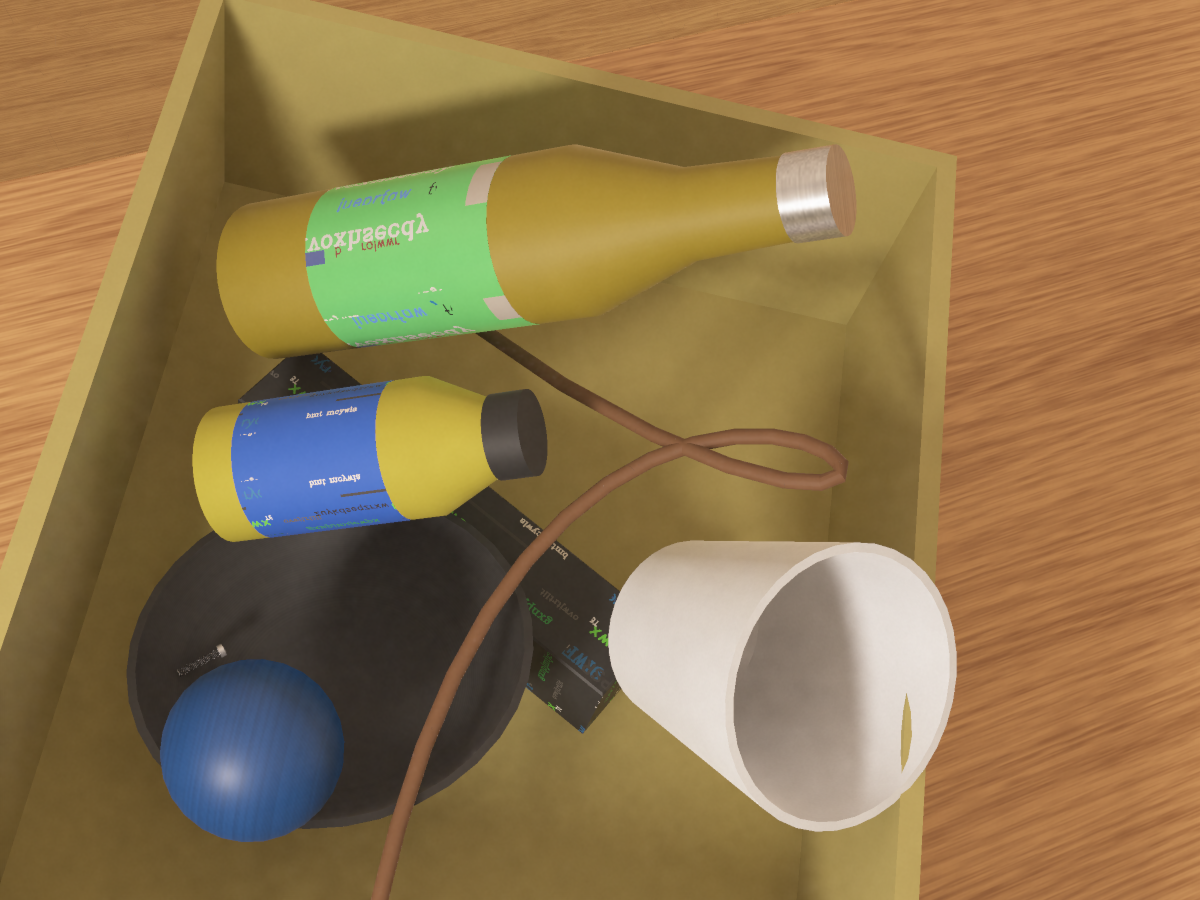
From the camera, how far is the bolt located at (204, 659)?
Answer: As far as I can tell, the bolt located at (204, 659) is 24.5 in from the camera.
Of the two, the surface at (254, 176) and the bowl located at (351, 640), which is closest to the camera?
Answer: In the depth comparison of the surface at (254, 176) and the bowl located at (351, 640), the closer one is the bowl located at (351, 640).
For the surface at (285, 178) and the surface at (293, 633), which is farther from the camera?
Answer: Between the surface at (293, 633) and the surface at (285, 178), the one that lies farther from the camera is the surface at (285, 178).
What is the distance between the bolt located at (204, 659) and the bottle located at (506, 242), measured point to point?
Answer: The distance from the bolt located at (204, 659) to the bottle located at (506, 242) is 7.2 in.
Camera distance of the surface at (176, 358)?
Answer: In camera coordinates, the surface at (176, 358) has a depth of 28.4 in.
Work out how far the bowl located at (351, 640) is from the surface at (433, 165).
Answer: The bowl located at (351, 640) and the surface at (433, 165) sit about 8.3 in from each other.
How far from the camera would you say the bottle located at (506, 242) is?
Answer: The distance between the lens and the bottle located at (506, 242) is 23.3 in.
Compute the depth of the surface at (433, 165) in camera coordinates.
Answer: From the viewpoint of this photo, the surface at (433, 165) is 29.0 in away.
